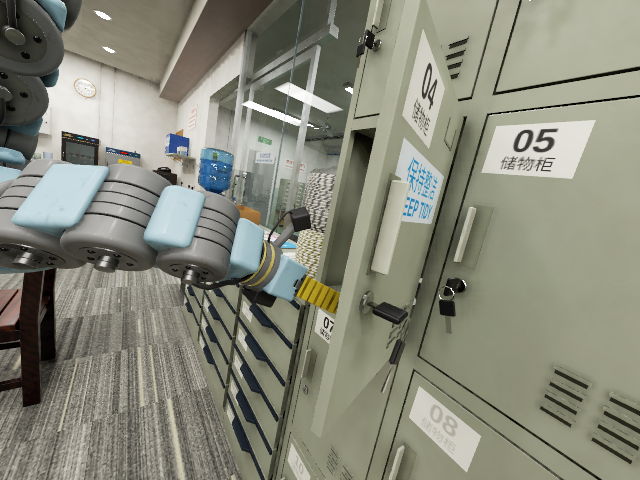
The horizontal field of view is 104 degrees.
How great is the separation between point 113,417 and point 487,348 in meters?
1.571

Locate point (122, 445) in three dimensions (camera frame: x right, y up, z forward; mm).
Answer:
(-824, -858, 1041)

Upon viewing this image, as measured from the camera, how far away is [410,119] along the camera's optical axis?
0.225m

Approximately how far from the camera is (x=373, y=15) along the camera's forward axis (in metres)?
0.556

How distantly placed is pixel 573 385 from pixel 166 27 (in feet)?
14.517

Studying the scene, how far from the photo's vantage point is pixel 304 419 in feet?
2.261

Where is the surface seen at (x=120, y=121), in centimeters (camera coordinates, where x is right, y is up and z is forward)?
(-397.1, 235.9, 496.7)

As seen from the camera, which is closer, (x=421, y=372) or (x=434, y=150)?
(x=434, y=150)

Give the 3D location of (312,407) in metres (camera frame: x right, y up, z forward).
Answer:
(-0.020, -0.445, 0.664)

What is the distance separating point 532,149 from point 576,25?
0.144 metres

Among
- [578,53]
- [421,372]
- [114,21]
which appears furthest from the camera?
[114,21]

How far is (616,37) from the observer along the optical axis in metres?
0.273

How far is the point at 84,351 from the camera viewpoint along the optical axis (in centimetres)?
148.8

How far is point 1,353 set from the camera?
136.4 centimetres

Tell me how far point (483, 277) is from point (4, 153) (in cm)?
67.8

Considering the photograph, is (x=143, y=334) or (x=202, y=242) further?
(x=143, y=334)

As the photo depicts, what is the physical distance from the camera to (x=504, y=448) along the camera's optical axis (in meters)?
0.335

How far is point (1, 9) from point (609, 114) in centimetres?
67.1

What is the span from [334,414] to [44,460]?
1411 millimetres

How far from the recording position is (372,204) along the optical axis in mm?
212

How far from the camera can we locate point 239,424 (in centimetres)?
102.3

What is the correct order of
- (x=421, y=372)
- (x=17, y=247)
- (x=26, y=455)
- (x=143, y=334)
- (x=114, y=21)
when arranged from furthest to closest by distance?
1. (x=114, y=21)
2. (x=143, y=334)
3. (x=26, y=455)
4. (x=421, y=372)
5. (x=17, y=247)

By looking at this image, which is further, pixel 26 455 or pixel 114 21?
pixel 114 21
